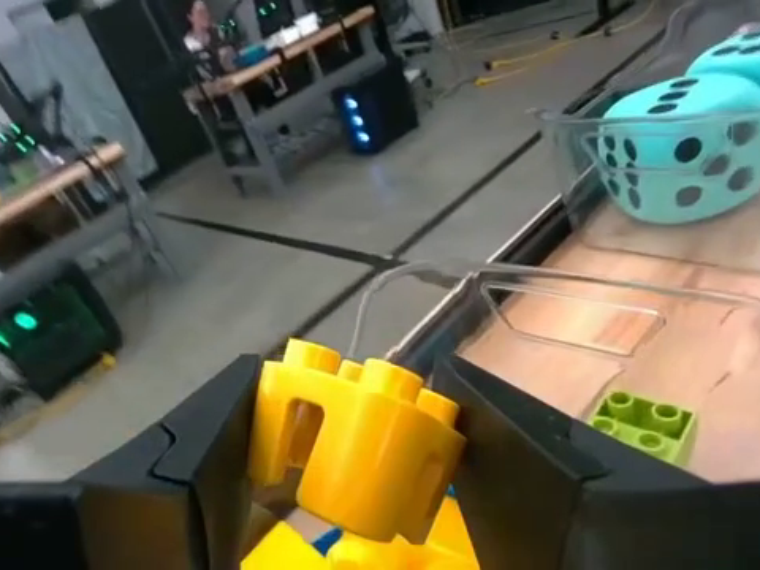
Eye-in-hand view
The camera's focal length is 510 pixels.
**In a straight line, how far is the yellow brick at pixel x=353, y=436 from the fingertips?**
About 1.3 inches

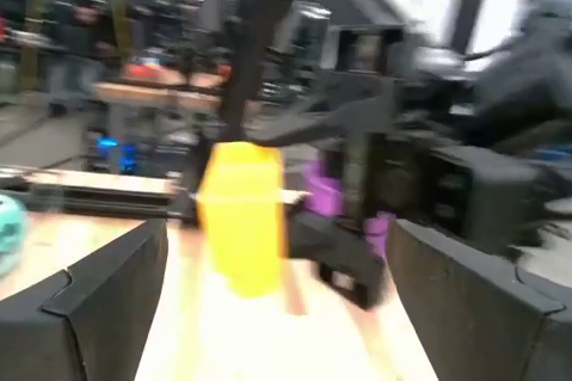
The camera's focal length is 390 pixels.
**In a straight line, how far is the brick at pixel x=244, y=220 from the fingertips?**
About 1.9 inches

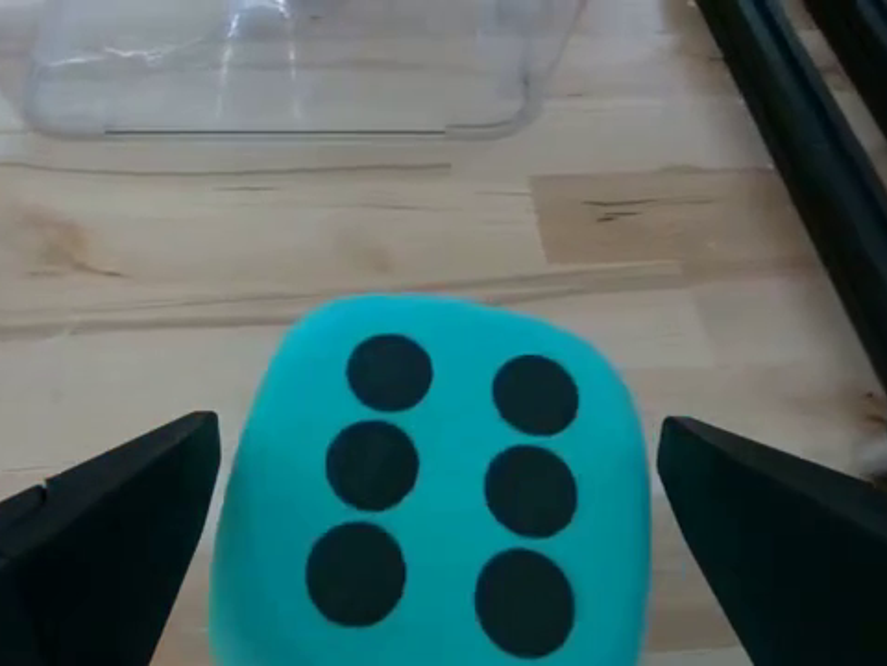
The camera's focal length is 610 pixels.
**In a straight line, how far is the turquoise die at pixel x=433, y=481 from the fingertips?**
About 0.4 inches

